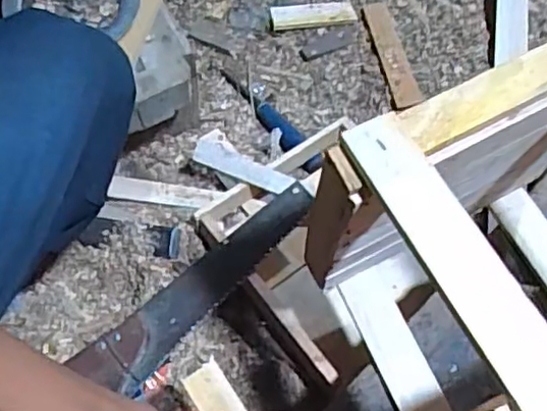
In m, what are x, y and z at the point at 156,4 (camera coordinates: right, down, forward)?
(-0.114, -0.195, 0.621)

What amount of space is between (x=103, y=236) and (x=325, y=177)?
35.3 cm

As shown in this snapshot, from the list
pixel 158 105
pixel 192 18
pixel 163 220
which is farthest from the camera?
pixel 192 18

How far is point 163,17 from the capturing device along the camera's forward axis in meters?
0.62

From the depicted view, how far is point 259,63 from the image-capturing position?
2.668 feet

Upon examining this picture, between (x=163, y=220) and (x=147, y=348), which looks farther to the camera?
(x=163, y=220)

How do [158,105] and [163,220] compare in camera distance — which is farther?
[163,220]

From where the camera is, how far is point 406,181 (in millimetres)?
358

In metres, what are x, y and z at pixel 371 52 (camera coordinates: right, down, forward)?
(0.124, -0.195, 0.819)

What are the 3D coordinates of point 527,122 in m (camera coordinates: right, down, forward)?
(0.154, -0.050, 0.392)

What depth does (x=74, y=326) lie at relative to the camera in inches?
25.45

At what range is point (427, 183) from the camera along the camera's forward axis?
0.36m

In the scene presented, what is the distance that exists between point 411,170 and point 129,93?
0.25 meters

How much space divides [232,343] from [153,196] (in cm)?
17.7

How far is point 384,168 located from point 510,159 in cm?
15.1

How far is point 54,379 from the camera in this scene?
1.248 ft

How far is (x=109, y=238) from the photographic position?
66.2cm

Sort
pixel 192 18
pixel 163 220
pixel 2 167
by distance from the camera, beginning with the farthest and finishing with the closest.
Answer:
pixel 192 18
pixel 163 220
pixel 2 167

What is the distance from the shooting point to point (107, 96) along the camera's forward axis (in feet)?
1.60

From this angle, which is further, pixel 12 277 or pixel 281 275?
pixel 281 275

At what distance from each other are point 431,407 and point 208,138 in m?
0.36

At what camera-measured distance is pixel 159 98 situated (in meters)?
0.59

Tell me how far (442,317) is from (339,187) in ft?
0.70
